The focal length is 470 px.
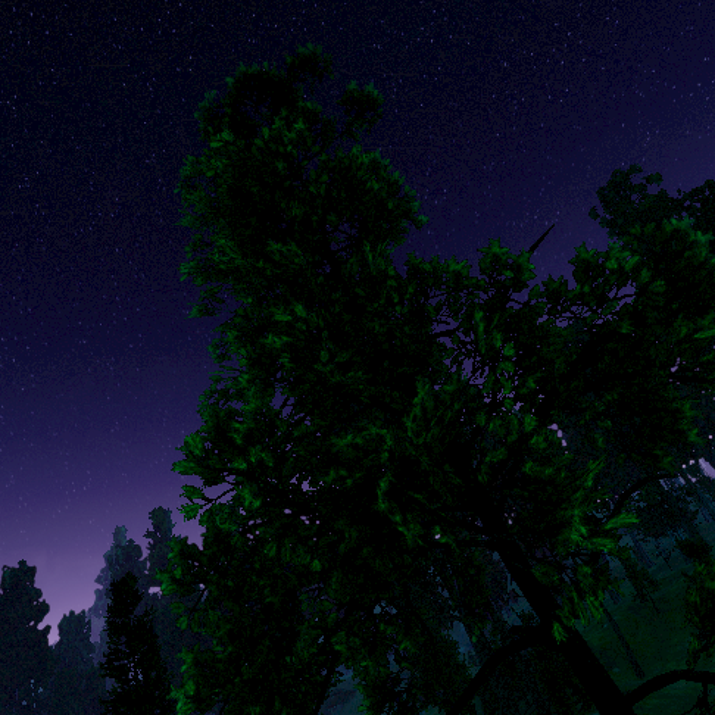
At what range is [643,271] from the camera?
4.92m

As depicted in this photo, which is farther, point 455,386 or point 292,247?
point 292,247

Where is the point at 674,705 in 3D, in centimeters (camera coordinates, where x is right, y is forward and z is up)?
(1952, 3002, -2154)

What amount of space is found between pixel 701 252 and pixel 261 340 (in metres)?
5.11

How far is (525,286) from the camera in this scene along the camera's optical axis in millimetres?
4817

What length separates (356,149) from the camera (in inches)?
295

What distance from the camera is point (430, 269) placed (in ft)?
22.0

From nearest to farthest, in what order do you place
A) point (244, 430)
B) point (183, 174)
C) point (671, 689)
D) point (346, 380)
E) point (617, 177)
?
point (244, 430) → point (346, 380) → point (183, 174) → point (671, 689) → point (617, 177)

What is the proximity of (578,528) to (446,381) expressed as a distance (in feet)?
144

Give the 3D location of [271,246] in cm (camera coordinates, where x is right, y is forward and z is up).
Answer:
(-117, 627, 149)

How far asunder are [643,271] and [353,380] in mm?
3179

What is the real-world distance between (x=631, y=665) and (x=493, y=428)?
197 feet

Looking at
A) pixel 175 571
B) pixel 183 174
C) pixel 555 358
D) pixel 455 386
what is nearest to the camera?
pixel 455 386

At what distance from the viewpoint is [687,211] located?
56940 millimetres

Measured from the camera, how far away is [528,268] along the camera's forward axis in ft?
15.3

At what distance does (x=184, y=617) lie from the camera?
15.2 ft

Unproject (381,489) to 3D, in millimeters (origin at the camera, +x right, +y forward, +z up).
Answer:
(179, 3671, -1025)

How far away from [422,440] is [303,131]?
214 inches

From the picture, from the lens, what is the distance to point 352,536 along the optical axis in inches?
172

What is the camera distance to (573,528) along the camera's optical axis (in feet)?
8.57

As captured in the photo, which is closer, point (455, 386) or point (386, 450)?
point (386, 450)

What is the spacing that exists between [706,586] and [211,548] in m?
5.30
